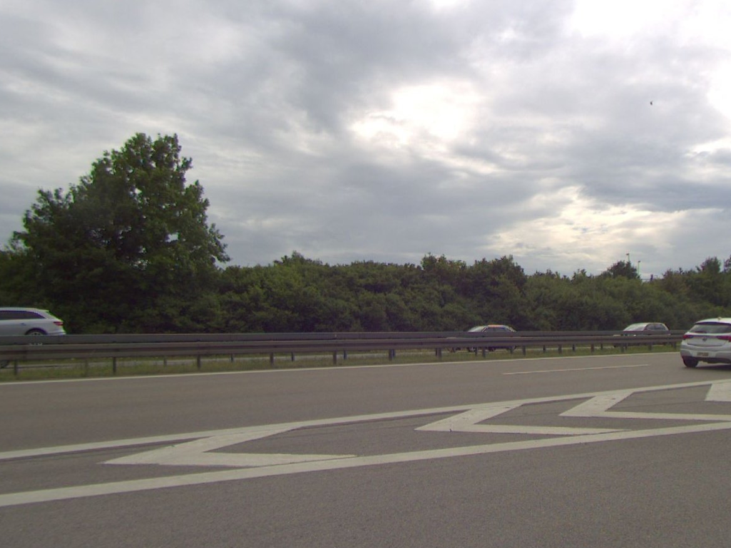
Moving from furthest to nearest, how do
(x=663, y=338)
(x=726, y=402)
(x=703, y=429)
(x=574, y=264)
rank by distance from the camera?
(x=574, y=264) > (x=663, y=338) > (x=726, y=402) > (x=703, y=429)

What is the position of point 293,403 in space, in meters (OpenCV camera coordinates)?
(-1.08, 1.88, 9.37)

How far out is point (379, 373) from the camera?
13.8m

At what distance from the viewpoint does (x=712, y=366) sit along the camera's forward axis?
15.5 metres

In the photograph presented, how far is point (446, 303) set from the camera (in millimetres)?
43855

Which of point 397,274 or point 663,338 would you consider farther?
point 397,274

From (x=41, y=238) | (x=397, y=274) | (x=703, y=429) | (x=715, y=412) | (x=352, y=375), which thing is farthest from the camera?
(x=397, y=274)

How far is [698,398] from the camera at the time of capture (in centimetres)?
980

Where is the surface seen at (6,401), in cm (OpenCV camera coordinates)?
(-527, 183, 949)

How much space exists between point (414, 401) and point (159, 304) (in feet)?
91.3

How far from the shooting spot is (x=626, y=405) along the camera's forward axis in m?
9.19

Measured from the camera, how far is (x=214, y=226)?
132ft

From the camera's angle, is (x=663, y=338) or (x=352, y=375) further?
(x=663, y=338)

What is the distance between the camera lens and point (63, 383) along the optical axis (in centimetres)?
1210

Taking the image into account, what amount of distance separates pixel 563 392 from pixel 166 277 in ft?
93.5

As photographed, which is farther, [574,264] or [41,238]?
[574,264]

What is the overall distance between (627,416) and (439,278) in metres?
40.9

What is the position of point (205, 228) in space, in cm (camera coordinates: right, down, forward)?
(-979, -270, 3933)

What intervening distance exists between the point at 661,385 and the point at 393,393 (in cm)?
551

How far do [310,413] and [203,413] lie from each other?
4.75 feet

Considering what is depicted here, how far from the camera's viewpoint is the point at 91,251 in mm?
32879

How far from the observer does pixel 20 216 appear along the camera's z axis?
3472cm

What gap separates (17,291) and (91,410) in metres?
30.2
